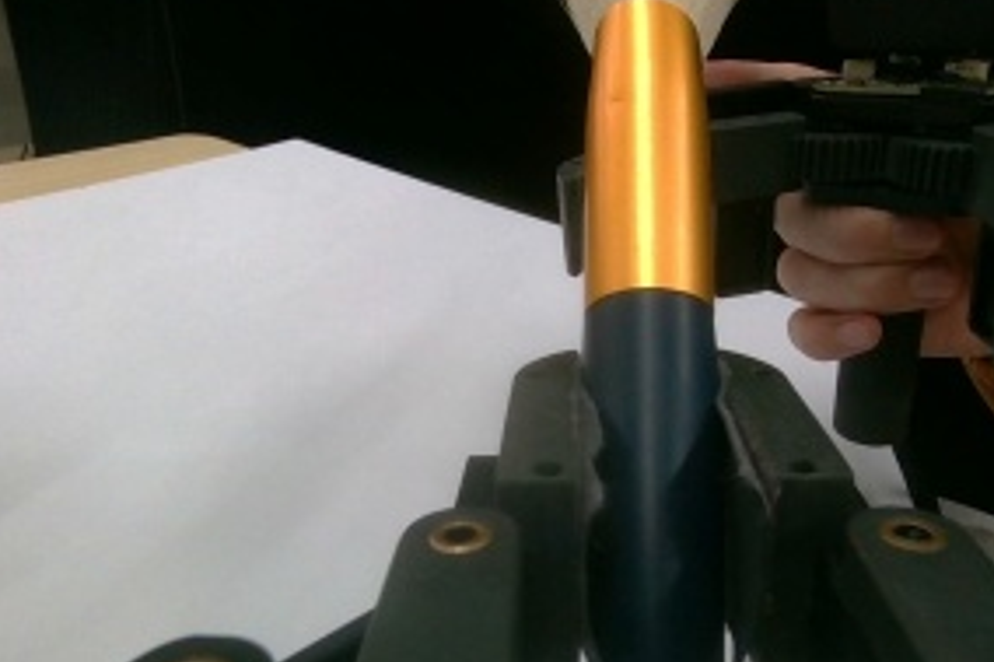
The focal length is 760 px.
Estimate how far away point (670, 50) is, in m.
0.09
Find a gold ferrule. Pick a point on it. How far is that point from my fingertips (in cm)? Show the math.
Where the fingertips would meet: at (636, 417), depth ≈ 11.4 cm
Gold ferrule: at (649, 201), depth ≈ 8.7 cm
Ahead = object depth - fingertip depth = 8.7 - 11.4 = -2.7 cm
Right of the fingertips ≈ -0.1 cm
Down from the fingertips ≈ -2.6 cm
Total distance = √(ahead² + right² + down²) = √((-2.7)² + (-0.1)² + (-2.6)²) = 3.7 cm
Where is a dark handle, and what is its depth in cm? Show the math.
Position in the image: (876, 376)
Edge pixels: (838, 371), (914, 381)
Size in the image = √((914 - 838)² + (381 - 371)²) = 77 px
Actual size ≈ 2.4 cm
Depth = focal length × actual size / size in the image = 760 × 2.4 / 77 = 23.7 cm
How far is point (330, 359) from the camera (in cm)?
35.1
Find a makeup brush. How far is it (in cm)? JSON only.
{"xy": [656, 639], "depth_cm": 7.5}
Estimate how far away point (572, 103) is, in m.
1.01
